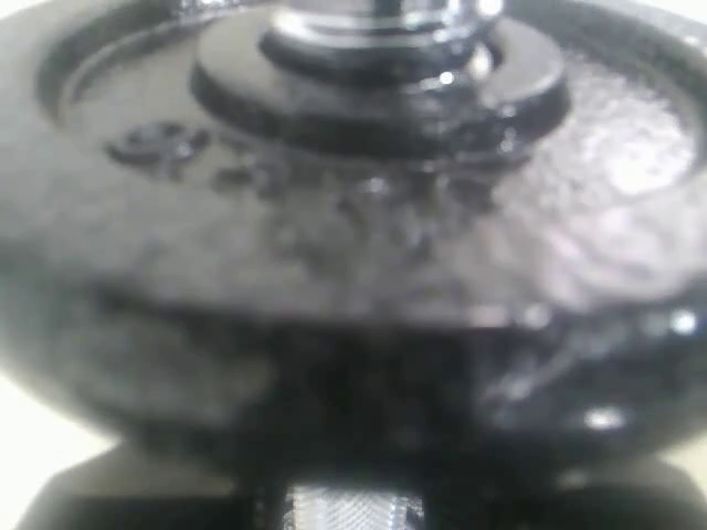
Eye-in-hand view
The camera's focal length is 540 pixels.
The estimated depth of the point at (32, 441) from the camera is 0.26 m.
